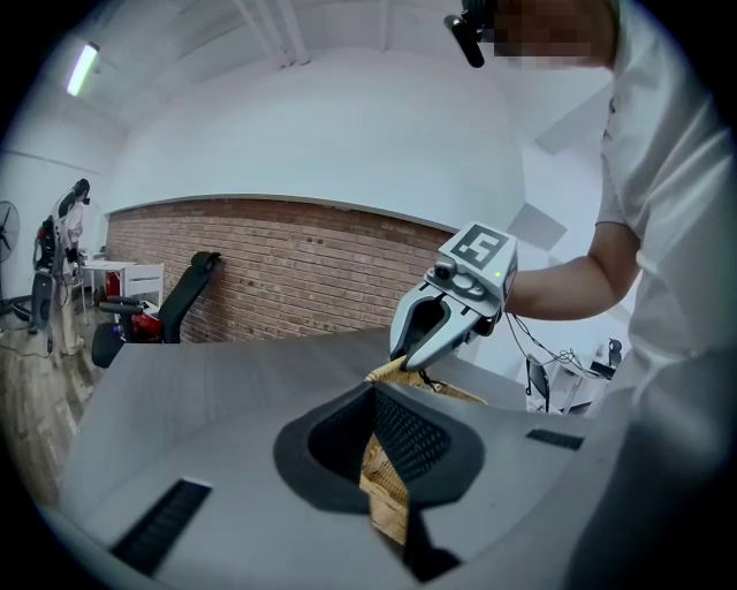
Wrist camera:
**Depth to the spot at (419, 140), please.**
Close to 31.9 inches.

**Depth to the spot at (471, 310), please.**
Close to 7.1 inches.

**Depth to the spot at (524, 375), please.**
Close to 34.8 inches.

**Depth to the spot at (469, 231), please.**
Close to 7.7 inches.

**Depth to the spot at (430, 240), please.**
Close to 40.1 inches.

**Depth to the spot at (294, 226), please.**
Close to 40.3 inches.

